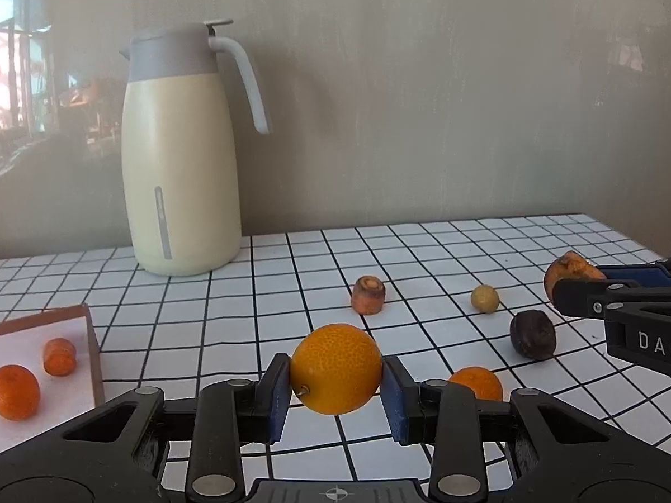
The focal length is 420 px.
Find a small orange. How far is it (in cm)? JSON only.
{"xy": [335, 366], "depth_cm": 13.3}
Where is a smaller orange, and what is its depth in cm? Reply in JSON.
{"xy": [58, 353], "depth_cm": 26.7}
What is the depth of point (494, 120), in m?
0.582
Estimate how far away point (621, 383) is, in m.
0.271
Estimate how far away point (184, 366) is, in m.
0.304
